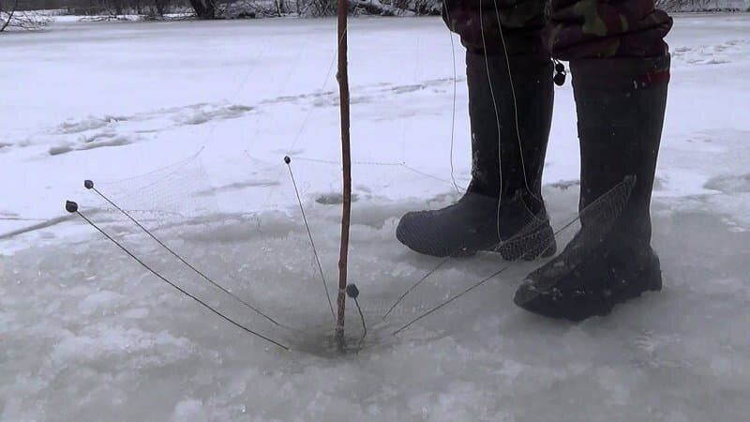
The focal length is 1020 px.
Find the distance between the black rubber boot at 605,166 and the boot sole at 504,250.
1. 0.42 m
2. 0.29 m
2.
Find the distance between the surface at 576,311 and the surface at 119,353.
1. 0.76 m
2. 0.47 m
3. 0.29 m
1.
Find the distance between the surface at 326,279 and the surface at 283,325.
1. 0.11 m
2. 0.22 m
2.
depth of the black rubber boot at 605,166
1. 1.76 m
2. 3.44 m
1.
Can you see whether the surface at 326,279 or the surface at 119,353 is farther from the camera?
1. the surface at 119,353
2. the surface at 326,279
2.
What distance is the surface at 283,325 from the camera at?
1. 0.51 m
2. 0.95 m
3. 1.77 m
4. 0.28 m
3.
